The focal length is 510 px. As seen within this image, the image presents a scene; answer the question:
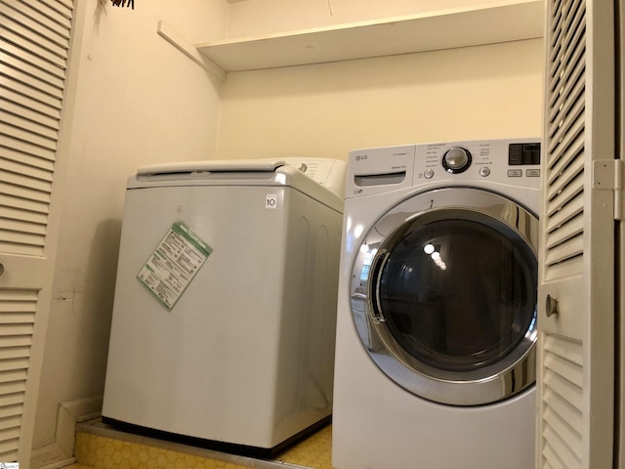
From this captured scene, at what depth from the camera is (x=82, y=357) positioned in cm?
156

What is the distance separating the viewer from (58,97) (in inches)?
45.3

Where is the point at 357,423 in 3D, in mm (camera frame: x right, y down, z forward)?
(109, 452, 1211)

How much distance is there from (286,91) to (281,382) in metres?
1.38

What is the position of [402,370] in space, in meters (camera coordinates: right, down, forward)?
(0.21, 0.32, 1.18)

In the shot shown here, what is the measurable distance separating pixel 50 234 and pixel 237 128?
1286 millimetres

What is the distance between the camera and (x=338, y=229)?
1.69 meters

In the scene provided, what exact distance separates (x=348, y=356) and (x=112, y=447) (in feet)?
2.40

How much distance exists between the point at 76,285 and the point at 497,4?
1.62 meters

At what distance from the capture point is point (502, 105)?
74.1 inches

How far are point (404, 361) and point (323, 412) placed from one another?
0.50 meters

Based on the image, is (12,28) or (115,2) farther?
(115,2)

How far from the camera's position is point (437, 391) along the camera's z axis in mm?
1147

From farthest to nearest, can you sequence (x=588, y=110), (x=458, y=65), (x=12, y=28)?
(x=458, y=65)
(x=12, y=28)
(x=588, y=110)

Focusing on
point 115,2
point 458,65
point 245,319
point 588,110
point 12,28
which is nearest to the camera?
point 588,110

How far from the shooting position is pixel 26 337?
1.09 metres

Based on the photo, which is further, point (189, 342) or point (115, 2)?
point (115, 2)

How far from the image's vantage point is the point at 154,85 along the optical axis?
189cm

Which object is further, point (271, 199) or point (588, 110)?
point (271, 199)

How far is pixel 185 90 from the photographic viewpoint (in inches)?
81.7

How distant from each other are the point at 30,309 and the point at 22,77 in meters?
0.49

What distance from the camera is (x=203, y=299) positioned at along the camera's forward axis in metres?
1.36

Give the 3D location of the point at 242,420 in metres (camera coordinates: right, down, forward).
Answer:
(-0.18, 0.47, 1.27)
